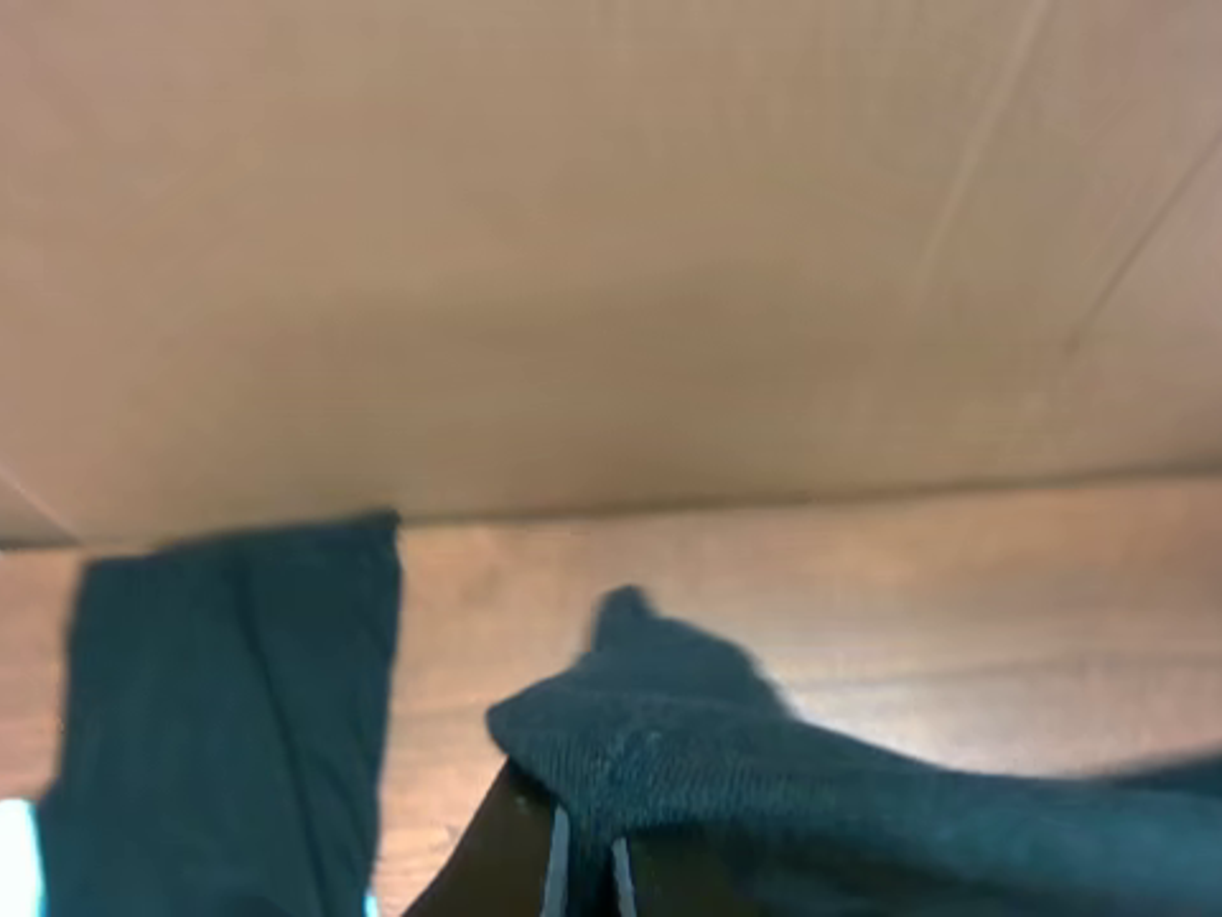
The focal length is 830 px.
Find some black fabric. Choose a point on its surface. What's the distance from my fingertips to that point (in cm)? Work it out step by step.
Where the fingertips would meet: at (585, 753), depth ≈ 9.5 cm
Black fabric: at (210, 803), depth ≈ 56.1 cm
Forward = object depth − fingertip depth = 56.1 − 9.5 = 46.6 cm
Right of the fingertips ≈ -26.2 cm
Down from the fingertips ≈ 20.1 cm
Straight-line distance = √(forward² + right² + down²) = √(46.6² + (-26.2)² + 20.1²) = 57.1 cm
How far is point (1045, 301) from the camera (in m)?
0.53
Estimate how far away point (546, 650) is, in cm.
65.8
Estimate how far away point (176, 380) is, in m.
0.56
